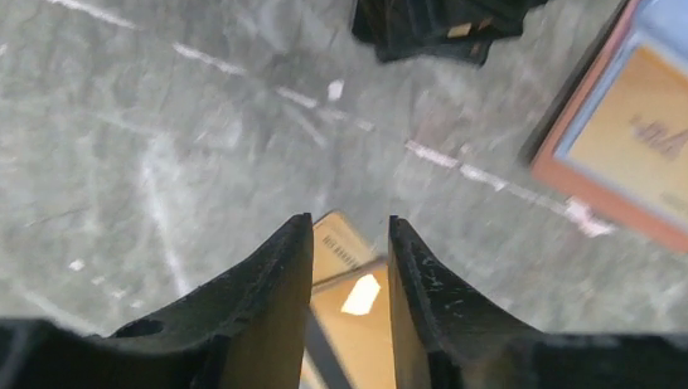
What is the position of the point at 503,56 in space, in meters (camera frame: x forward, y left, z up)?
(0.215, -0.065, 0.056)

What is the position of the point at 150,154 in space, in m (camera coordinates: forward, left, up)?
(0.215, 0.075, 0.016)

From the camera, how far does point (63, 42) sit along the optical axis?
0.194 meters

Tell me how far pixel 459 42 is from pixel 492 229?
8.9 centimetres

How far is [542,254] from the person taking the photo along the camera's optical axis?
257mm

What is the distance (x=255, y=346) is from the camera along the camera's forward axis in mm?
79

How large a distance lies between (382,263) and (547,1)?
129 mm

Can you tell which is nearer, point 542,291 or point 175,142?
point 175,142

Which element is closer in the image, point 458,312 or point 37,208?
point 458,312

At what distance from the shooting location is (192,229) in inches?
9.04

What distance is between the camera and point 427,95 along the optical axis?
21.8cm

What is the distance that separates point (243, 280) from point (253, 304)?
0.011 m

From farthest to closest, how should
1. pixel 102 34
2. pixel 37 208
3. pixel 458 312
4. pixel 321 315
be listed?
pixel 321 315 → pixel 37 208 → pixel 102 34 → pixel 458 312

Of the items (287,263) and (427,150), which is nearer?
(287,263)

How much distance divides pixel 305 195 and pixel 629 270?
16.8 centimetres

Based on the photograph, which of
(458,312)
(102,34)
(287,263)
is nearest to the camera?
(458,312)

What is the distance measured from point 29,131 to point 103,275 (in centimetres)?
6.5

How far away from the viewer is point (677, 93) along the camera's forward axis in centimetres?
22.1

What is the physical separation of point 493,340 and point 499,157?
17.4 centimetres

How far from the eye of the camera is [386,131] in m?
0.222

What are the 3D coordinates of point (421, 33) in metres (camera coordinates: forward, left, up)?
(0.203, -0.030, 0.062)

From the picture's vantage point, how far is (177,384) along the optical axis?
4.9cm

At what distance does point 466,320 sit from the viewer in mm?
78
